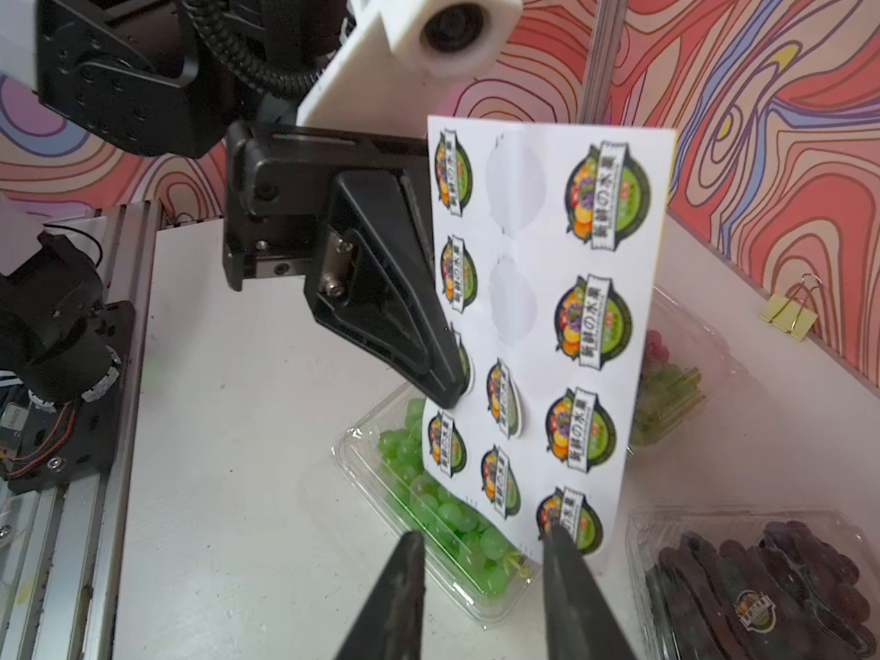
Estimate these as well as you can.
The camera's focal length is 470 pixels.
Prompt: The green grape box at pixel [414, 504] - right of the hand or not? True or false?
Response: false

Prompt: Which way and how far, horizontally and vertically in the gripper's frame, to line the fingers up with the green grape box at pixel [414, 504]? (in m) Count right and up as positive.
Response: (-0.057, -0.205)

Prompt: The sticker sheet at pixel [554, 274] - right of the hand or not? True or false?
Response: true

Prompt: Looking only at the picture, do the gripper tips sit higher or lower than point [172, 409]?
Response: lower

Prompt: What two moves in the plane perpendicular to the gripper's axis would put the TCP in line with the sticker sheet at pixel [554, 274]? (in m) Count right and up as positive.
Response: (0.015, 0.039)

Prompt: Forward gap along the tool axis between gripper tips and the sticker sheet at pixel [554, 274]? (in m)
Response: 0.042

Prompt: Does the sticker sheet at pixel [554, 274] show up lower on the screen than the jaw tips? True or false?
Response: false

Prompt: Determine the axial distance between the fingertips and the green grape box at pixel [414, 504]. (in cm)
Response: 18.2

